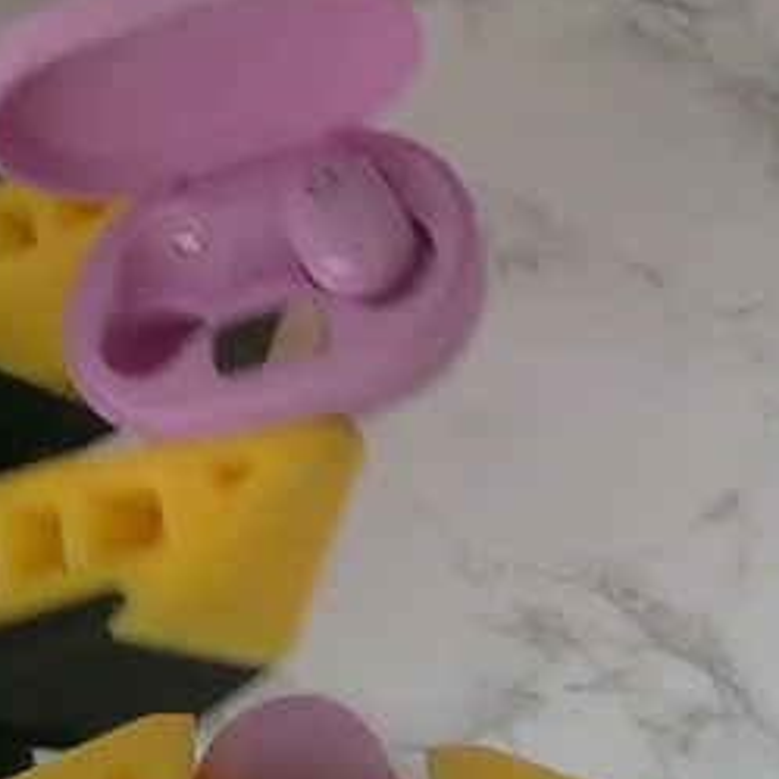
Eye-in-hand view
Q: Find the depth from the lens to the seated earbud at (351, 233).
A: 15.6cm
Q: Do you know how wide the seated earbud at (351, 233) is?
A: 1.5cm
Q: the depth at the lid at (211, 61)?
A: 15.9cm
